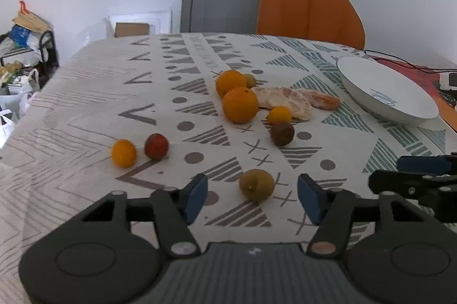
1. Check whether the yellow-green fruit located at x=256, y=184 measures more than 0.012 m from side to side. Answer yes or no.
yes
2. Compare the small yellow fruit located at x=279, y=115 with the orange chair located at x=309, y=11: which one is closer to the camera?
the small yellow fruit
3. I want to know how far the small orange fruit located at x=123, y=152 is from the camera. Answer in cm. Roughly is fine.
18 cm
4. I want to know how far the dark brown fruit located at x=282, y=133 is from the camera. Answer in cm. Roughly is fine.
24 cm
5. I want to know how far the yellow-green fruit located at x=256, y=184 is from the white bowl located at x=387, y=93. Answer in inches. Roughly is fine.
14 in
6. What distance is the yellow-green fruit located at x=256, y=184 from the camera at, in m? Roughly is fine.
0.18 m
